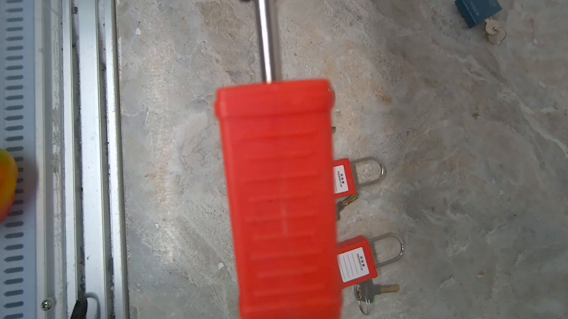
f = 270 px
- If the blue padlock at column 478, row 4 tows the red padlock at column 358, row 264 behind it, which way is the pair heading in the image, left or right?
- Right
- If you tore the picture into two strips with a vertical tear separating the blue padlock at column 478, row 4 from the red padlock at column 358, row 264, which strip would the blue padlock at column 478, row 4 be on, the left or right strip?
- Right
